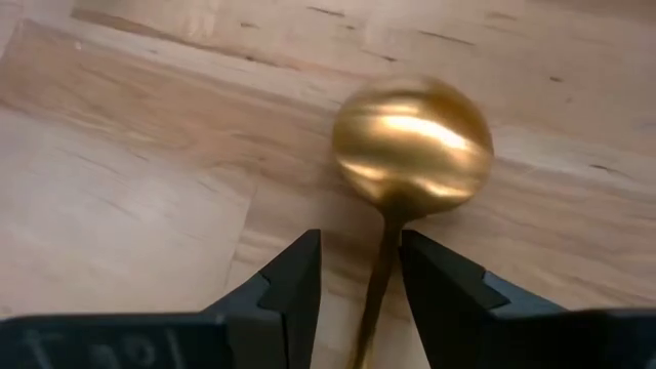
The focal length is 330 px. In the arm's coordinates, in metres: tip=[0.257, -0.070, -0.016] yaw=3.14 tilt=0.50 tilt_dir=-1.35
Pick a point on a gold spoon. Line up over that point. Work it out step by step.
Gold spoon: at (412, 145)
Spot straight below the gripper: (366, 240)
Gap right in the image ≈ 0.014 m
Gap up in the image ≈ 0.028 m
Image right, in the arm's axes = (cos(yaw), sin(yaw)) = (cos(3.14), sin(3.14)) = (-1.000, 0.002)
Image up, in the arm's axes = (-sin(yaw), cos(yaw)) = (-0.002, -1.000)
Move = gap right * image right + gap up * image up = 0.014 * (-1.000, 0.002) + 0.028 * (-0.002, -1.000) = (-0.014, -0.028) m
Target = tip + move = (0.257, -0.070) + (-0.014, -0.028) = (0.243, -0.098) m
Distance to move = sqrt((-0.014)^2 + (-0.028)^2) = 0.031 m
Already lined up (within 0.02 m)? 0.031 >= 0.02, so no
